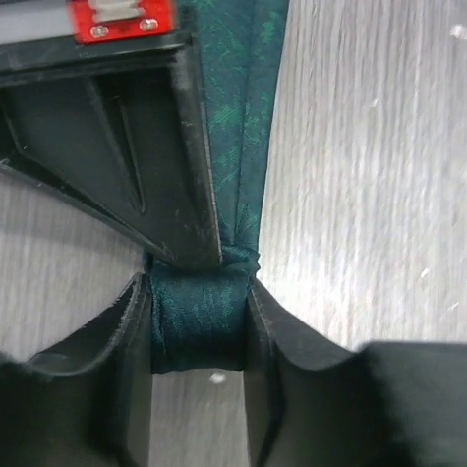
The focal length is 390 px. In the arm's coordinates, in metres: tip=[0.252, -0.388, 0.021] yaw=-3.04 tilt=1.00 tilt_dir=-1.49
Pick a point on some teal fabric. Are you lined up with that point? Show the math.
Teal fabric: pixel (199, 307)
Where the gripper would land, going straight down: (198, 285)
Error right in the image ≈ 0.000 m
Error up in the image ≈ -0.007 m
Image right, in the arm's axes = (cos(yaw), sin(yaw)) = (cos(-3.04), sin(-3.04)) = (-0.995, -0.101)
Image up, in the arm's axes = (-sin(yaw), cos(yaw)) = (0.101, -0.995)
Move = error right * image right + error up * image up = 0.000 * (-0.995, -0.101) + (-0.007) * (0.101, -0.995) = (-0.001, 0.007) m
New position = tip + move = (0.252, -0.388) + (-0.001, 0.007) = (0.251, -0.381) m
Length of the move = sqrt((-0.001)^2 + 0.007^2) = 0.007 m
Lined up (within 0.02 m)? 0.007 < 0.02, so yes
